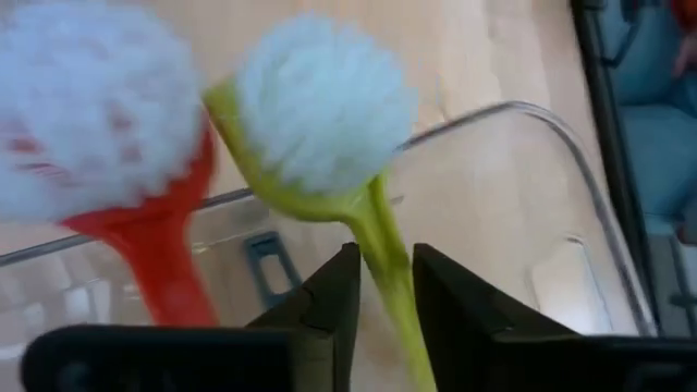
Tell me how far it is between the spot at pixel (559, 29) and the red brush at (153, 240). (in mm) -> I get 323 mm.
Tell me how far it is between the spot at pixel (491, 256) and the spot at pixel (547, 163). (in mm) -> I get 86 mm.
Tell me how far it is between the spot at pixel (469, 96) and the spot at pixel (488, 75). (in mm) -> I get 25 mm.
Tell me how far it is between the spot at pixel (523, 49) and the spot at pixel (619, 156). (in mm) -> I get 114 mm.
